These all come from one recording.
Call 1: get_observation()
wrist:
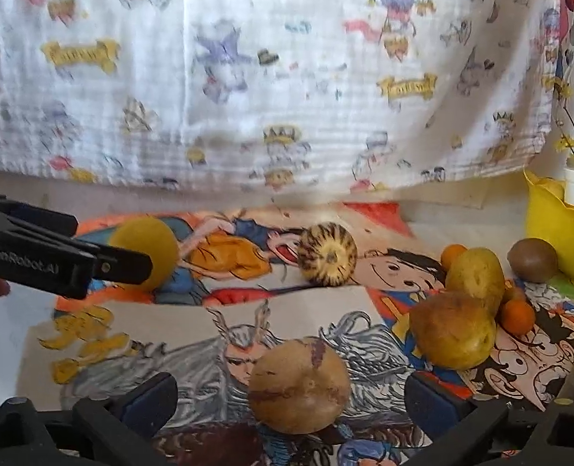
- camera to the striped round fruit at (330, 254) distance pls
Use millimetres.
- 289 mm
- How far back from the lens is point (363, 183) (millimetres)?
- 404 mm
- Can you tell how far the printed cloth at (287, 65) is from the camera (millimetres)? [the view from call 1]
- 308 mm
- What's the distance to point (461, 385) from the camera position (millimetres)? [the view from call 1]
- 219 mm
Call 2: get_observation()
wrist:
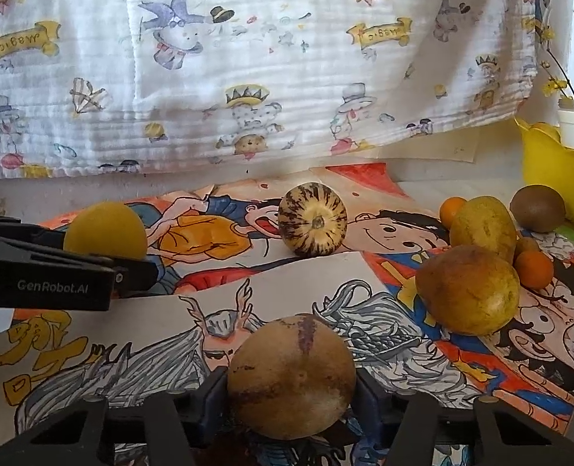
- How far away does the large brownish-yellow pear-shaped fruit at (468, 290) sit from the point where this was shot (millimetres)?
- 180 mm
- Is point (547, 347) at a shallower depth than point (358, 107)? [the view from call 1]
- yes
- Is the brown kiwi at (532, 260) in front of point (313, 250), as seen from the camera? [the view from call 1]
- no
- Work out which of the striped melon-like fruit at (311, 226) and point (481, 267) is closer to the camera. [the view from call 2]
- point (481, 267)
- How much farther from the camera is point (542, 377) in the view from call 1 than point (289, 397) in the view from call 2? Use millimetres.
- 124 mm
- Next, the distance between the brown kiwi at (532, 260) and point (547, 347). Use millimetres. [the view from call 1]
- 129 mm
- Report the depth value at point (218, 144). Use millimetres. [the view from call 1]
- 322 mm
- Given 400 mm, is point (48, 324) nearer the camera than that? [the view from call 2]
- yes
